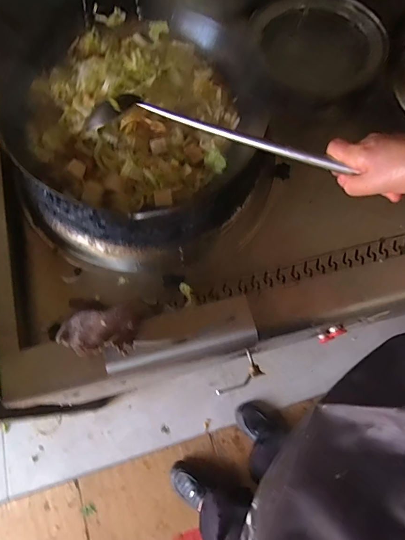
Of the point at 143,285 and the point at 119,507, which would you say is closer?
the point at 143,285

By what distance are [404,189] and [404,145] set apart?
46 millimetres

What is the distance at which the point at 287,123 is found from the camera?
2.497 ft

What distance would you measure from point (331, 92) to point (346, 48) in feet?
0.30

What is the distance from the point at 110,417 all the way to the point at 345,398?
114.0cm

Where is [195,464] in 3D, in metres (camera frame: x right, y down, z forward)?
(-0.023, 0.621, 1.165)

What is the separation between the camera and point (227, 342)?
61.5 cm

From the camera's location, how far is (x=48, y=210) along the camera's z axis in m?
0.65

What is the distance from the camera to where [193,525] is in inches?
44.38

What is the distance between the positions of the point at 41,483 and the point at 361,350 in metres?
1.19

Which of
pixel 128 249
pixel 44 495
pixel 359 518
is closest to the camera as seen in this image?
pixel 359 518

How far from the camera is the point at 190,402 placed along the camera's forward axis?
1.28 m

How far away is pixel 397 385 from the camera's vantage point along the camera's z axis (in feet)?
0.73

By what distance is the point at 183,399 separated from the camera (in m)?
1.28

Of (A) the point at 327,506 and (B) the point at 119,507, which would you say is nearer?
(A) the point at 327,506

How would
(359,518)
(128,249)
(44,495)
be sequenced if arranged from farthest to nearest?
(44,495) → (128,249) → (359,518)

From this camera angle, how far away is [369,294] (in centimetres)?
64.5

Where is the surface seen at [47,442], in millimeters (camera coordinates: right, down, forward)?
(-519, 576, 1203)

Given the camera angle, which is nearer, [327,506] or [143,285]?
[327,506]

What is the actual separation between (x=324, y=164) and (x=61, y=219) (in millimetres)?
441

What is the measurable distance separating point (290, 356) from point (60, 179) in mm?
1041

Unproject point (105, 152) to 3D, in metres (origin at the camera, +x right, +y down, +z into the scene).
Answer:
(-0.164, -0.199, 0.617)

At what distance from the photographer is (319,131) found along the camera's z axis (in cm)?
77.3
